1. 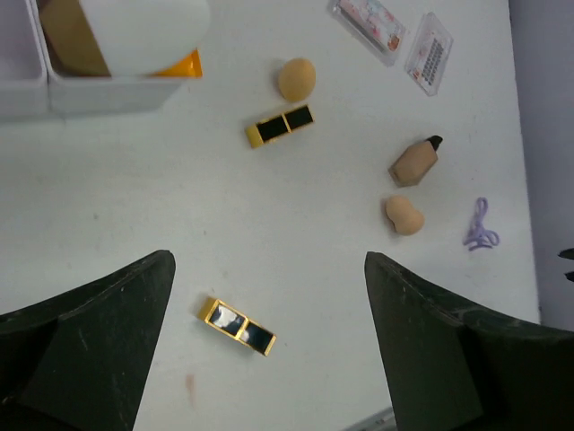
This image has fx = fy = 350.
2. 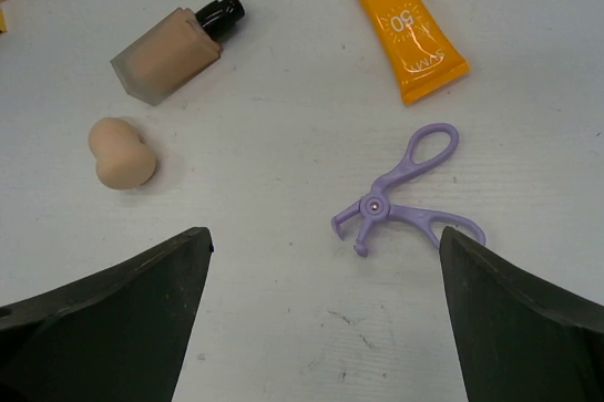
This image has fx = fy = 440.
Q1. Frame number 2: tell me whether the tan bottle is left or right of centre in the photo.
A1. Left

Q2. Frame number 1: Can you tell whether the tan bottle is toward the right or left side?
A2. Right

